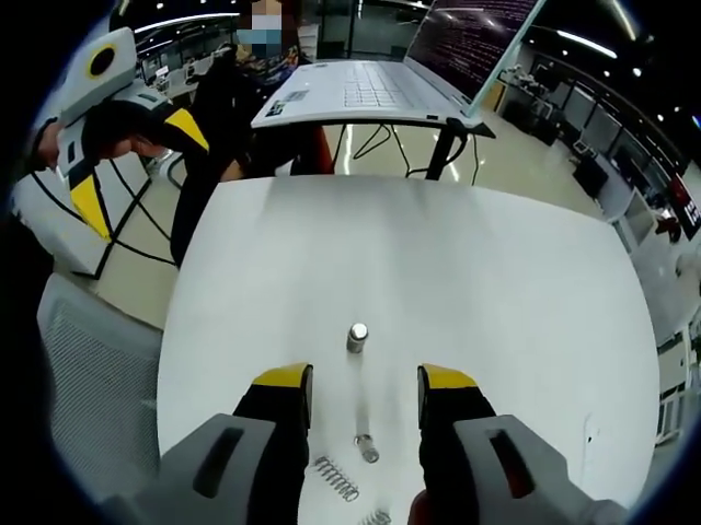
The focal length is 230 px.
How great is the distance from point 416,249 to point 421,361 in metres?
0.14

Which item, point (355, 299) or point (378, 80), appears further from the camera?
point (378, 80)

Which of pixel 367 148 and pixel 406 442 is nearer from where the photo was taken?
pixel 406 442

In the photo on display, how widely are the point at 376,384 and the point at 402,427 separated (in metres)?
0.05

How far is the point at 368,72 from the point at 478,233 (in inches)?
13.04

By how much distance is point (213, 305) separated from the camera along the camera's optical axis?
0.739ft

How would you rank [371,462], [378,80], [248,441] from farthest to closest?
[378,80], [371,462], [248,441]

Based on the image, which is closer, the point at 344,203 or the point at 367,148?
the point at 344,203

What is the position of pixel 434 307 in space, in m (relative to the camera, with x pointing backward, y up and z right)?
(-0.246, -0.045, 0.084)

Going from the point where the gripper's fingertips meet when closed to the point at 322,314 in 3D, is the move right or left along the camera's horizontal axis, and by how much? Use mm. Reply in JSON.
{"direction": "left", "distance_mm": 42}

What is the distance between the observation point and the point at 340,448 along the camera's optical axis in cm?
16.3

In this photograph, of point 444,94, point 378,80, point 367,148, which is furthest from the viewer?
point 367,148

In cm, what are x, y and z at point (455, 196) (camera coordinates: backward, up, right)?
(-35.5, 12.0, 16.2)

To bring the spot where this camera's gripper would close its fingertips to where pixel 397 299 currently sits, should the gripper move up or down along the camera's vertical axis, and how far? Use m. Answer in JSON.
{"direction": "up", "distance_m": 0.027}

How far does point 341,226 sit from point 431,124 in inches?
6.71

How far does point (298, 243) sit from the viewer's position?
0.28 metres

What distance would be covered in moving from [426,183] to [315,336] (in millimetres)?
301

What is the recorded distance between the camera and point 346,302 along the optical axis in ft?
0.80

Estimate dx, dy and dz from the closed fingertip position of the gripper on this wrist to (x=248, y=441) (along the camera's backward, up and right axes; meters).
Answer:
(0.078, 0.011, -0.036)

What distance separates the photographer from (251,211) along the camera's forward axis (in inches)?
11.91

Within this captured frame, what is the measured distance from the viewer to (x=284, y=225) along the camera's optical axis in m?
0.29

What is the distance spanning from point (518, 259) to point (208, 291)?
431mm

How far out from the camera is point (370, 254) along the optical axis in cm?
27.8

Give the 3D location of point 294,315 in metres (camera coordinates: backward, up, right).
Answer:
(-0.230, -0.050, -0.067)

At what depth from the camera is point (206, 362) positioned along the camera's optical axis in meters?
0.19

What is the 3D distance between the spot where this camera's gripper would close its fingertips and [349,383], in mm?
88

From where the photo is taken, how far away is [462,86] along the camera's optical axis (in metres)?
0.19
